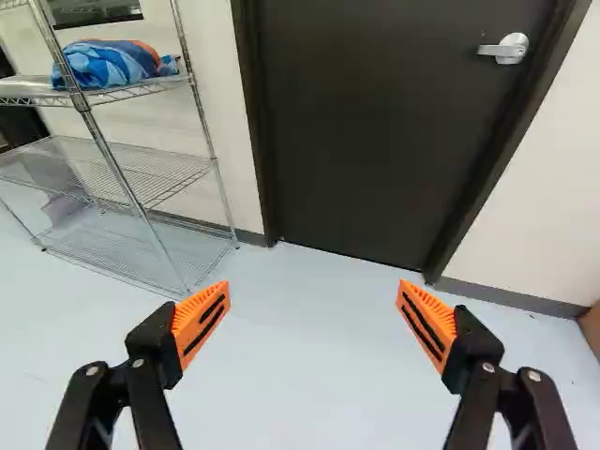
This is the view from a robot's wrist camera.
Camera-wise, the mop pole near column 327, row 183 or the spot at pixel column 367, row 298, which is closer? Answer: I can't find the mop pole in this picture.
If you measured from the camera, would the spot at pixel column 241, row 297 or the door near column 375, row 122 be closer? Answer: The door near column 375, row 122.
